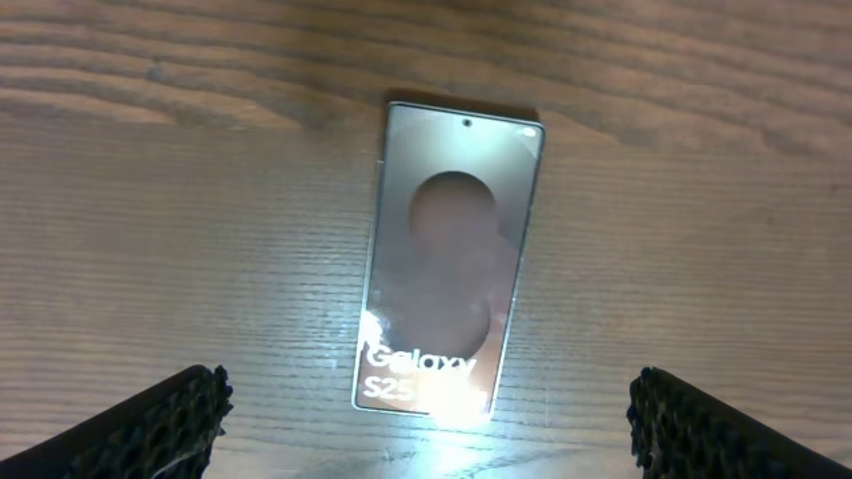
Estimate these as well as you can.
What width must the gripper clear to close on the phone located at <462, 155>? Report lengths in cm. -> 7.5
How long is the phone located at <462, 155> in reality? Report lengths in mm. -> 160
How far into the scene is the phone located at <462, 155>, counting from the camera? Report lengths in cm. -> 20.8
